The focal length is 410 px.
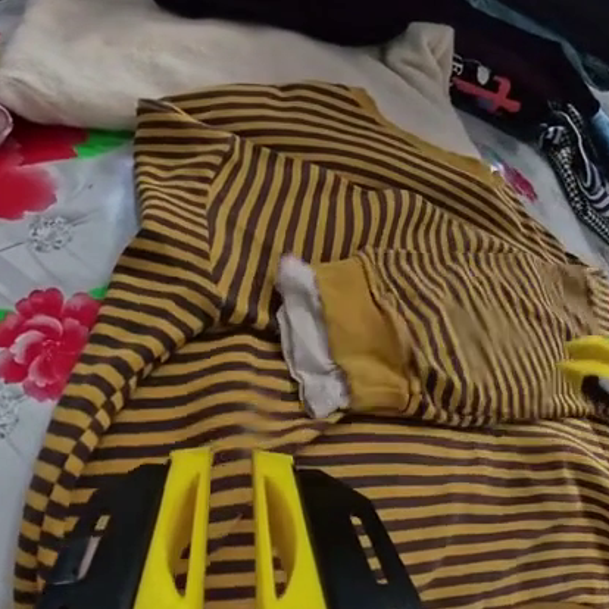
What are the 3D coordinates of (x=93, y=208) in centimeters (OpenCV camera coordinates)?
(-14.9, -8.0, 28.6)

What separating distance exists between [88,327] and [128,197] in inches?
4.60

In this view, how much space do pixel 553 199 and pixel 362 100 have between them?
17.16 inches

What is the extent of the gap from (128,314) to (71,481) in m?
0.103

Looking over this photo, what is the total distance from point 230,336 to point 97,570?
20.0cm

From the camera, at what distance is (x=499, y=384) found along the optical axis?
32.6 cm

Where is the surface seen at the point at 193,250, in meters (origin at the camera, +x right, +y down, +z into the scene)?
(-0.070, -0.037, 0.267)

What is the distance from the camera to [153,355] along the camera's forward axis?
0.734ft

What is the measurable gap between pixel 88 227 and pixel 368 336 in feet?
0.690

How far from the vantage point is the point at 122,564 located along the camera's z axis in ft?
0.214

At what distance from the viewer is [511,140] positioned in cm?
72.6

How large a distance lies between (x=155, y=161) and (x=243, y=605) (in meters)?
0.315

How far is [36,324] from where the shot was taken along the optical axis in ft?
0.729

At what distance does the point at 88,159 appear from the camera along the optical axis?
30.9 cm

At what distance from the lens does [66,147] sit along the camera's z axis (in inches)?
12.15

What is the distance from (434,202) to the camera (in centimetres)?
43.4

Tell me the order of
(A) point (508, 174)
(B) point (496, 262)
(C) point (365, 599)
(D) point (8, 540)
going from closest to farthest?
(C) point (365, 599) → (D) point (8, 540) → (B) point (496, 262) → (A) point (508, 174)

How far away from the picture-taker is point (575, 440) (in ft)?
1.119

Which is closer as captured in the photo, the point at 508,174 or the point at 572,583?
the point at 572,583

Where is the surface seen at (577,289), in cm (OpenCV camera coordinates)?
(34.8, -4.5, 48.9)

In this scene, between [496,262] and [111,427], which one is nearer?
[111,427]

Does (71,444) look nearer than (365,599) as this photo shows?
No

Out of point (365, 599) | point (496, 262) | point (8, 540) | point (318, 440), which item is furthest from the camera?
point (496, 262)
